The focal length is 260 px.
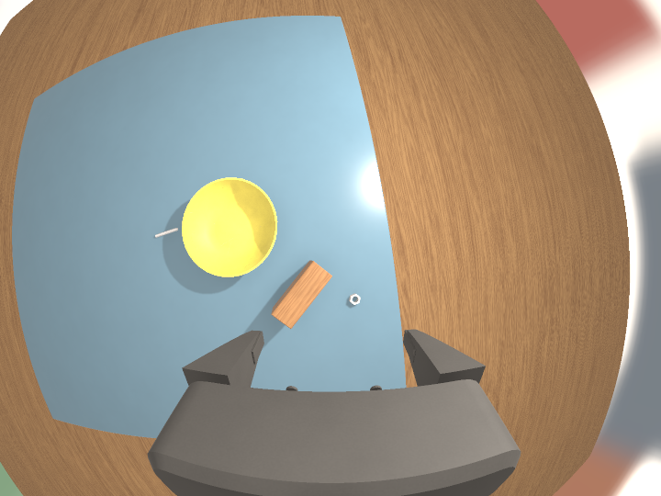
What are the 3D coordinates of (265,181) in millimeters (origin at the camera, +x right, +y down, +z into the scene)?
(-105, -108, 404)

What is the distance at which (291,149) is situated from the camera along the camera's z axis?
41.3cm

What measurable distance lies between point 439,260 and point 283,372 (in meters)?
1.073

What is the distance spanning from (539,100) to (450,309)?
210.2 centimetres

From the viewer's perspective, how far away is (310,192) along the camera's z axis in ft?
1.366

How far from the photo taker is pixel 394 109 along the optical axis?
1243mm

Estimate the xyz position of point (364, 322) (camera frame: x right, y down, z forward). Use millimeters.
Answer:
(58, 126, 424)

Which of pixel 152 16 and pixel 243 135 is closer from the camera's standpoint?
pixel 243 135

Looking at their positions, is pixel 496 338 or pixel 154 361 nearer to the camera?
pixel 154 361

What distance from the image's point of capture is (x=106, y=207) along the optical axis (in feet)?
1.143

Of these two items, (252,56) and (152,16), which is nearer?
(252,56)

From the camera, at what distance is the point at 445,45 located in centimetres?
135.9

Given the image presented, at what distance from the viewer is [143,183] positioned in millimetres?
365

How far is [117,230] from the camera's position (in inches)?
13.87

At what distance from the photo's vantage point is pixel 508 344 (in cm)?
133.3

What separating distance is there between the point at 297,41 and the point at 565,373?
296.0 cm

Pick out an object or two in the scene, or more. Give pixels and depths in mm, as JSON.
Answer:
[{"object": "block", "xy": [300, 294], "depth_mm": 353}, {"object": "bowl", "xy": [229, 227], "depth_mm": 388}, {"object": "nut", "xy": [351, 298], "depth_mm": 413}]

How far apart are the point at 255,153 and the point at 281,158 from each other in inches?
1.76
